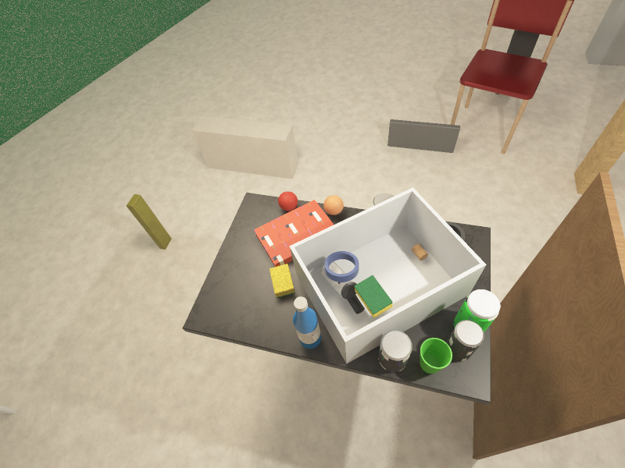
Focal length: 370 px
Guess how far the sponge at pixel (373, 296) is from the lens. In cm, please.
approximately 95.9 cm
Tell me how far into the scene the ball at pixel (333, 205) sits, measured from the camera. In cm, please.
approximately 121.2 cm
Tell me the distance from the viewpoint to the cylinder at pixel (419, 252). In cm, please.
approximately 111.3 cm
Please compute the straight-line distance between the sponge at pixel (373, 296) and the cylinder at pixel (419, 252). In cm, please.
approximately 24.9 cm
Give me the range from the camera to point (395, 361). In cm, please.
approximately 87.3 cm
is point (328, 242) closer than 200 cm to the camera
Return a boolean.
true
